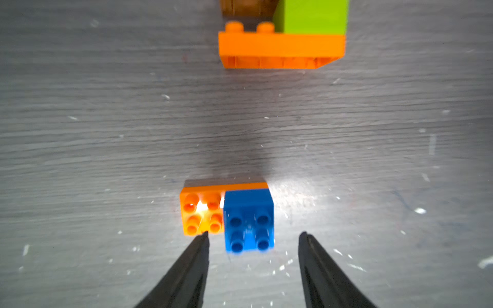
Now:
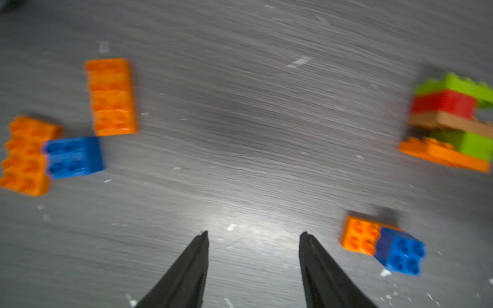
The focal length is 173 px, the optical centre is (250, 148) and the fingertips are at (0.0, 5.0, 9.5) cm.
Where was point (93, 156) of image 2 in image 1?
out of view
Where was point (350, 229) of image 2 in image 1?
[182, 207]
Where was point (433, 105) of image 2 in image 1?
out of view
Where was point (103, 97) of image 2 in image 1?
out of view
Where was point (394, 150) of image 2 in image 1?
[217, 69]
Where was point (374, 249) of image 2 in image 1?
[221, 226]
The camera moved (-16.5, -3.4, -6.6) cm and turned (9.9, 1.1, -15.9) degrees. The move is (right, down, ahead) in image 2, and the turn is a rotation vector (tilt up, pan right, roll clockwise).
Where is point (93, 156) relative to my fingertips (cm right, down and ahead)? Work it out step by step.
Match in image 1: out of view, so can't triangulate
Depth by eye ≈ 15.7 cm
Right of the camera ≈ -14.4 cm
Down from the camera ≈ 0.7 cm
From the fingertips = (right, down, depth) − fingertips = (-14.4, 0.7, 15.7) − (0.0, 5.0, 9.5) = (-14.4, -4.3, 6.2) cm
Between the fingers? no
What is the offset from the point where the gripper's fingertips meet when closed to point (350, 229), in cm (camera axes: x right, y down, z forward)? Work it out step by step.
Match in image 1: (182, 207)
Lens distortion: small
Without the rotation = (182, 207) rotated by (-9.9, -1.1, 15.9) degrees = (154, 219)
Shift in x = 154 − 350 = -196 px
Pixels from centre = 154 − 250 = -96 px
Depth = (focal length × move right − pixels from centre × move ahead) / shift = (173 × (-16.5) − (-96) × (-6.6)) / (-196) = (-2854.5 − 633.6) / (-196) = -3488.1 / (-196) = 17.8 cm
Right of the camera ≈ 10.3 cm
Down from the camera ≈ 7.8 cm
From the fingertips = (right, down, depth) − fingertips = (10.3, 7.8, 17.8) − (0.0, 5.0, 9.5) = (10.3, 2.8, 8.3) cm
Between the fingers? no
